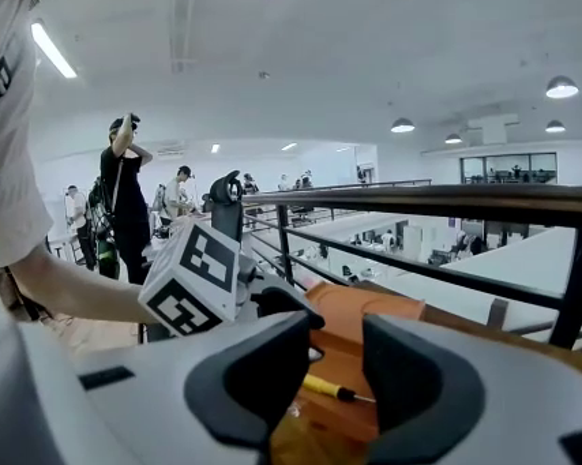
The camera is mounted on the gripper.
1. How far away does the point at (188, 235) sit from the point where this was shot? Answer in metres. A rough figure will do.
Around 0.2 m.
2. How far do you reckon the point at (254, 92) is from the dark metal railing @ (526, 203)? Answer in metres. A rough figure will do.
I'd say 3.8 m.
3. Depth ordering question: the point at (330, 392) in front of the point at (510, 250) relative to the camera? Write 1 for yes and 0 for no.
1
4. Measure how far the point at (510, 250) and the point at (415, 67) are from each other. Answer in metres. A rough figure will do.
3.4 m
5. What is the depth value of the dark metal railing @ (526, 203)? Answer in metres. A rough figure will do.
I'd say 0.2 m.
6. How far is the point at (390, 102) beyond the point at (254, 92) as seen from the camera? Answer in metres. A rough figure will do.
The point at (390, 102) is 0.7 m farther back.
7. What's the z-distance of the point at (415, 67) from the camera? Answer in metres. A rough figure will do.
About 2.5 m.
